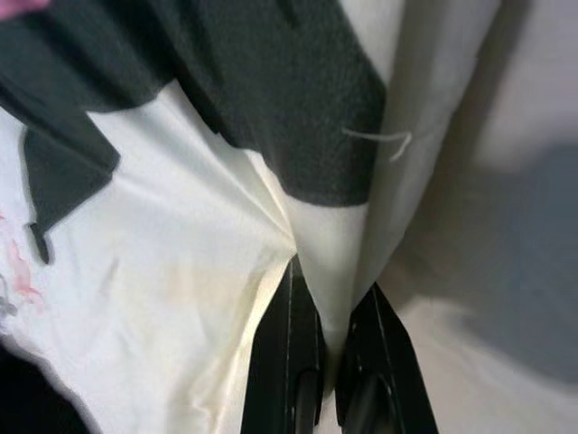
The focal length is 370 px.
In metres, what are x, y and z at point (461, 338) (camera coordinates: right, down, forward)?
(0.051, 0.036, 0.111)

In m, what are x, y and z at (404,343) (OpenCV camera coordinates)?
(0.021, 0.024, 0.071)

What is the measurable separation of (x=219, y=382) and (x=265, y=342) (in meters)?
0.065

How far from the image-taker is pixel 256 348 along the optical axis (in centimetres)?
6.9

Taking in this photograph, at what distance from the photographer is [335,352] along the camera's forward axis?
0.073 m

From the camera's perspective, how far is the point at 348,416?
68 mm

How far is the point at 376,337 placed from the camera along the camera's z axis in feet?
0.231

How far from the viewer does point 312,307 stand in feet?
0.235

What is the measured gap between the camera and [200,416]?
125mm

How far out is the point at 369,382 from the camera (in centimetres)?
6.8

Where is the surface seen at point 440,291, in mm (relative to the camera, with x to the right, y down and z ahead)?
(41, 20, 102)

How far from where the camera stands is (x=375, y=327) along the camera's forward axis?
7.1 centimetres

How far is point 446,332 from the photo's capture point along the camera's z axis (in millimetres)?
112
